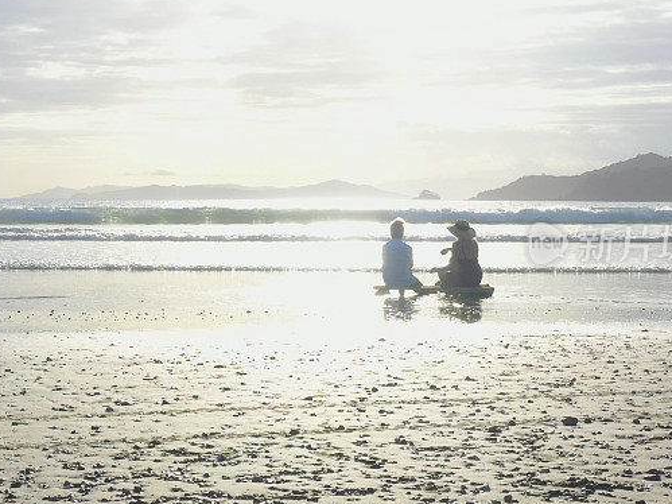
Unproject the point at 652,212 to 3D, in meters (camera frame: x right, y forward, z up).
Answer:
(22.33, 70.77, 2.81)

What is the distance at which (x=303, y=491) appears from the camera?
6603 millimetres

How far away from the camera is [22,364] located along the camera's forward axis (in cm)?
1170

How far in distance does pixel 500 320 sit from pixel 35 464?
1086 cm

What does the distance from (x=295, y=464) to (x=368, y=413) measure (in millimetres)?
1856

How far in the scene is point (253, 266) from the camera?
91.8 ft

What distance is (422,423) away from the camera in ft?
28.1

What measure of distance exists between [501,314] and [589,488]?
1099 cm

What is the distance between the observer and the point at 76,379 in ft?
35.2

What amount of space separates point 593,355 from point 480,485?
21.6 ft

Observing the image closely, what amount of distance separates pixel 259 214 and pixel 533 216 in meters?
18.3

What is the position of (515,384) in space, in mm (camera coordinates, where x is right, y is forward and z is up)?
(1898, 10580, -1408)

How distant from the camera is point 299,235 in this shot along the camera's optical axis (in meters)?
44.3

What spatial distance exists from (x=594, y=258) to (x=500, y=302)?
1365 centimetres

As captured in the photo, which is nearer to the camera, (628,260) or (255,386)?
(255,386)

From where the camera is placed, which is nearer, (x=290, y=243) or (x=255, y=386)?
(x=255, y=386)

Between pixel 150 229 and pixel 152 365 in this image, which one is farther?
pixel 150 229

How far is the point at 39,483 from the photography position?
22.0 feet

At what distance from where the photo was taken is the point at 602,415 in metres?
9.09

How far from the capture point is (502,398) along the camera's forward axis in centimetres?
981

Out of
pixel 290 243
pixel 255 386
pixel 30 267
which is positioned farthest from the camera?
pixel 290 243

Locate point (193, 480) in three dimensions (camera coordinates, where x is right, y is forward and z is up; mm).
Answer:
(-997, 6850, -1593)

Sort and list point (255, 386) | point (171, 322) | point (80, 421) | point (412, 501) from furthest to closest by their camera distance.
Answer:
1. point (171, 322)
2. point (255, 386)
3. point (80, 421)
4. point (412, 501)
